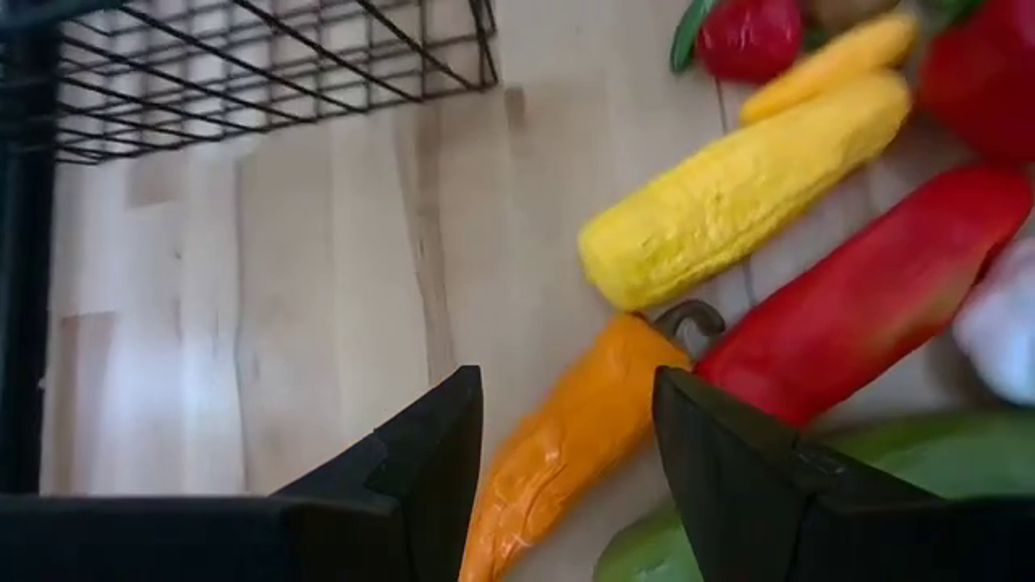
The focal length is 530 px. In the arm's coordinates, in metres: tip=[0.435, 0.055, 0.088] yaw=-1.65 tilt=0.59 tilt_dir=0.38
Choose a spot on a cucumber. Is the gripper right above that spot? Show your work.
Cucumber: at (930, 455)
Going straight down, the gripper lands at: (611, 387)
Error right in the picture ≈ 0.088 m
Error up in the picture ≈ -0.019 m
Picture right, in the arm's axes = (cos(yaw), sin(yaw)) = (cos(-1.65), sin(-1.65)) = (-0.079, -0.997)
Picture up, in the arm's axes = (-sin(yaw), cos(yaw)) = (0.997, -0.079)
Move = error right × picture right + error up × picture up = 0.088 × (-0.079, -0.997) + (-0.019) × (0.997, -0.079) = (-0.026, -0.086) m
New position = tip + move = (0.435, 0.055) + (-0.026, -0.086) = (0.409, -0.031) m
Distance to move = √((-0.026)² + (-0.086)²) = 0.090 m
Lined up (within 0.02 m)? 0.090 ≥ 0.02, so no
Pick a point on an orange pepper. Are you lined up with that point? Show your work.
Orange pepper: at (557, 453)
Going straight down, the gripper lands at: (611, 387)
Error right in the picture ≈ -0.018 m
Error up in the picture ≈ -0.022 m
Picture right, in the arm's axes = (cos(yaw), sin(yaw)) = (cos(-1.65), sin(-1.65)) = (-0.079, -0.997)
Picture up, in the arm's axes = (-sin(yaw), cos(yaw)) = (0.997, -0.079)
Move = error right × picture right + error up × picture up = -0.018 × (-0.079, -0.997) + (-0.022) × (0.997, -0.079) = (-0.021, 0.020) m
New position = tip + move = (0.435, 0.055) + (-0.021, 0.020) = (0.414, 0.075) m
Distance to move = √((-0.021)² + 0.020²) = 0.029 m
Lined up (within 0.02 m)? 0.029 ≥ 0.02, so no
